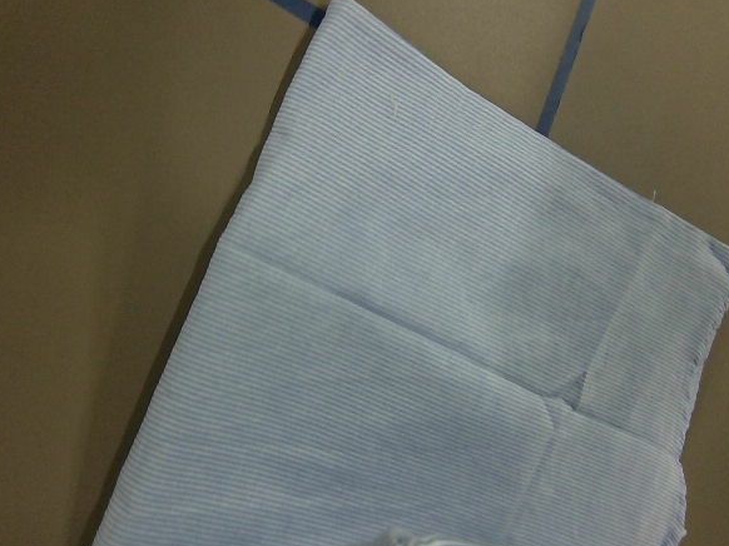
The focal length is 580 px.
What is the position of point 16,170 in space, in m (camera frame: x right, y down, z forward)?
(-0.150, -0.044, 0.253)

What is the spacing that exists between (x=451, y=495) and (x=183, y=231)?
208 mm

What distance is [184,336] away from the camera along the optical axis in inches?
11.02

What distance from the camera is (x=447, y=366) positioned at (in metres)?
0.325

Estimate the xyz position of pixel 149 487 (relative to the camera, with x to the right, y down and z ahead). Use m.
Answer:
(-0.101, 0.102, 0.276)

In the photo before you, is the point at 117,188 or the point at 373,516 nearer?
the point at 117,188

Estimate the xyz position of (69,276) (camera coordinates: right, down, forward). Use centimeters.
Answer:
(-13.2, 0.1, 26.3)

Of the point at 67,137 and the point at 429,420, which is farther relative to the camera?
the point at 429,420

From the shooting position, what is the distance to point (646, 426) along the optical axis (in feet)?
1.302

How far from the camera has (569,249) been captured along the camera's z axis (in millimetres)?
362

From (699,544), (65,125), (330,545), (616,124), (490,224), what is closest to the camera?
(65,125)

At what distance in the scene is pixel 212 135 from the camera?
28.2cm

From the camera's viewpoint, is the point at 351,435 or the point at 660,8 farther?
the point at 660,8

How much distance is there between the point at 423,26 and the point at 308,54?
2.77 inches

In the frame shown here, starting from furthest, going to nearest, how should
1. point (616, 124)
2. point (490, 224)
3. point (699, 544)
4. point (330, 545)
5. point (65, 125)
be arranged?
point (699, 544), point (616, 124), point (490, 224), point (330, 545), point (65, 125)

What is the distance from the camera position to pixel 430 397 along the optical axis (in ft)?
1.058

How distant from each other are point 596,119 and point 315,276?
209 millimetres

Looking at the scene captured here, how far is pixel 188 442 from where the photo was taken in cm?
27.8

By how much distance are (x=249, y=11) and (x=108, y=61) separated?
7.1cm

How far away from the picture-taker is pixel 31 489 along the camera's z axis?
0.263m

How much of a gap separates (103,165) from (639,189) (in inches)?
12.78

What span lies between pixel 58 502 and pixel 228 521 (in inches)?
3.05

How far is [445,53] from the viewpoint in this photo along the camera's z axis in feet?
1.070
